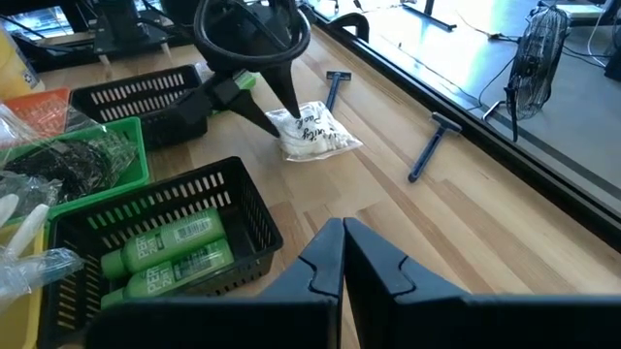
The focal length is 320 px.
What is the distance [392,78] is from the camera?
19.40 inches

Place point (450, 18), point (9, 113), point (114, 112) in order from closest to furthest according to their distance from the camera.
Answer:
point (9, 113)
point (114, 112)
point (450, 18)

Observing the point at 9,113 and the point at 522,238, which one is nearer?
the point at 522,238

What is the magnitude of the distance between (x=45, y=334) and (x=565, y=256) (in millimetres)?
389

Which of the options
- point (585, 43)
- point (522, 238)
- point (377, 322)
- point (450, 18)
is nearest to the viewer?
point (377, 322)

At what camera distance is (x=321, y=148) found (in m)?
0.37

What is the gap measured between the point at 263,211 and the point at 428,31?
3.12 m

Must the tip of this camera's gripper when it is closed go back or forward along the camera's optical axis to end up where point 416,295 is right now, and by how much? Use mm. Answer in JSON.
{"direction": "back", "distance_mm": 52}

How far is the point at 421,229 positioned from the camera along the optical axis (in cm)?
29.6

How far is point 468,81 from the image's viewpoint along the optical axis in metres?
2.17

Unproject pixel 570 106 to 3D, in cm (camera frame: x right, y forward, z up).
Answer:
(158.0, 193.1, 42.1)

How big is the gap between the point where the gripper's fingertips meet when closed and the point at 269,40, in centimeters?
21.0

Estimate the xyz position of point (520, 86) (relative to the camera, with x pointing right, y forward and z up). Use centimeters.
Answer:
(102.0, 155.3, 43.5)

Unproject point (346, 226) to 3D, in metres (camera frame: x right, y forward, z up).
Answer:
(0.009, 0.094, -0.016)

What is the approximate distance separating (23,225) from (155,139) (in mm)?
175

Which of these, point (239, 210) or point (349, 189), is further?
point (349, 189)

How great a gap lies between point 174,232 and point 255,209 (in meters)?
0.07

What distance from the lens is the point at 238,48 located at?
0.27 m

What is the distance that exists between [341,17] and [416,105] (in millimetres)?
283

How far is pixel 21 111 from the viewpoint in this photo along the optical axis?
356mm

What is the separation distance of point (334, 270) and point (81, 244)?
27.4 cm

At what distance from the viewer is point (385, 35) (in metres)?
2.81

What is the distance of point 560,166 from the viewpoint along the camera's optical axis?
1.55 m

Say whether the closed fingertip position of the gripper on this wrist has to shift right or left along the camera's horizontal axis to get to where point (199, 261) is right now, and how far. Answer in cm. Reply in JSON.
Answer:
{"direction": "left", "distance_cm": 10.3}

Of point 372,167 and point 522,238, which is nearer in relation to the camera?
point 522,238

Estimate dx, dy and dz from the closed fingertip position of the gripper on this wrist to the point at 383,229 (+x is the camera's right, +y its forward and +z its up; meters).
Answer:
(0.053, 0.189, -0.034)

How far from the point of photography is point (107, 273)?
0.25m
